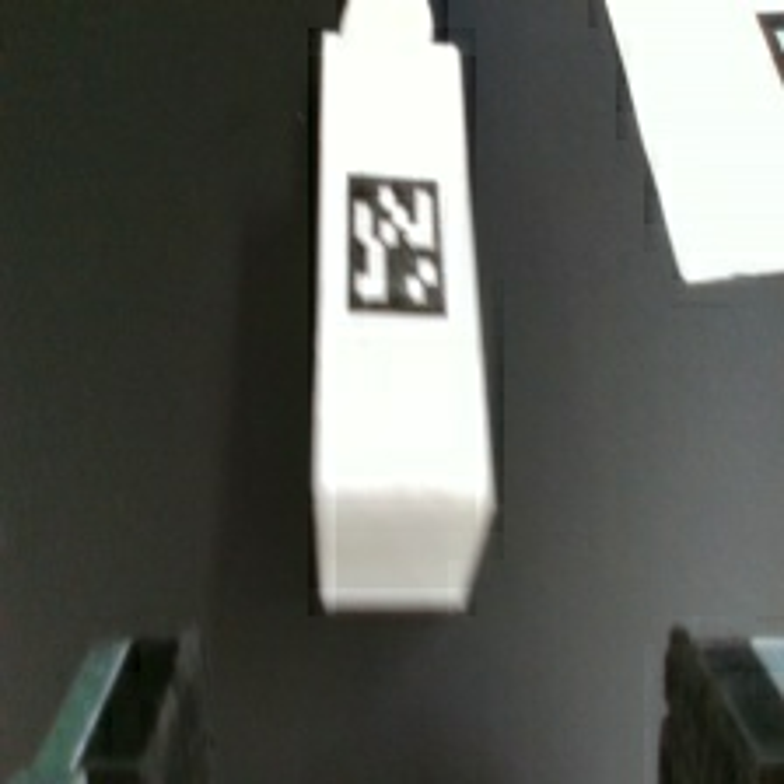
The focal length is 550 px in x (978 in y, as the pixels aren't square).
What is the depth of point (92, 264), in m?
0.14
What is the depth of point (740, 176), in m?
0.17
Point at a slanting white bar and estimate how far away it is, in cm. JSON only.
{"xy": [705, 85], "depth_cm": 17.7}
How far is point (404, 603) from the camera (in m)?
0.12
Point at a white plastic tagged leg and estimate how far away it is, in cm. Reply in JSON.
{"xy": [404, 495], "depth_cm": 9.8}
